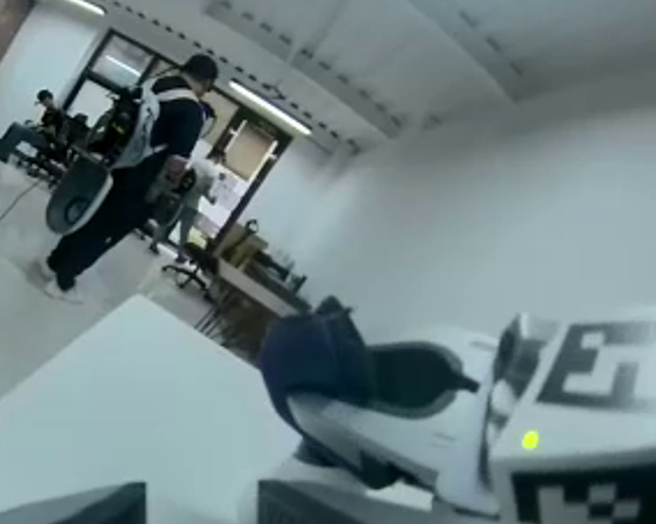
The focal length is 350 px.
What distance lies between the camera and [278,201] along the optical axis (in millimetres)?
4990

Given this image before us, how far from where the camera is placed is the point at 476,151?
256.0 cm

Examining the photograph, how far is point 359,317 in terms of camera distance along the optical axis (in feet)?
7.96

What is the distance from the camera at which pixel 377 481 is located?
16.4 centimetres

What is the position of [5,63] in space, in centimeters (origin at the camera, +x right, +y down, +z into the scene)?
(-405.5, -306.1, 318.5)

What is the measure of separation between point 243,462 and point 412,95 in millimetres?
3711

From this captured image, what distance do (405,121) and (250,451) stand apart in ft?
13.40

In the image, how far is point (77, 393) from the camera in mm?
214

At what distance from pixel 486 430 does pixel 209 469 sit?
9.21 inches

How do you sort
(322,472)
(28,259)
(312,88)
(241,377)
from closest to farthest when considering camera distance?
(322,472) < (241,377) < (28,259) < (312,88)

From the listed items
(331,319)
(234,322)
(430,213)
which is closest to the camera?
(331,319)

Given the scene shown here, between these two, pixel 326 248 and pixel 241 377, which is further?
pixel 326 248

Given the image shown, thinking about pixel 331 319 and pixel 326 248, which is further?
pixel 326 248

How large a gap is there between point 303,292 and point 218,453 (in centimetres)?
319.4

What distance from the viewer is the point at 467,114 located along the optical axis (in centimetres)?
302.2

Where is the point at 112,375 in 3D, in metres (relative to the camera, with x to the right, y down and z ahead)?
(-0.199, 0.107, 0.274)

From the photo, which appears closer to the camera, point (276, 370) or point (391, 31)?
point (276, 370)

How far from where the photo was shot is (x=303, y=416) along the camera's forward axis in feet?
0.62

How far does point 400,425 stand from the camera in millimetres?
158

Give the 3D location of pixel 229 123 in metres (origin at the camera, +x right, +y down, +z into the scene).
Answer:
(-1.241, -1.950, 4.632)

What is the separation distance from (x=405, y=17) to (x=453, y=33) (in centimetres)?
52.1

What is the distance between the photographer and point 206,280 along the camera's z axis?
3948 millimetres

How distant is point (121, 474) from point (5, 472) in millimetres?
83
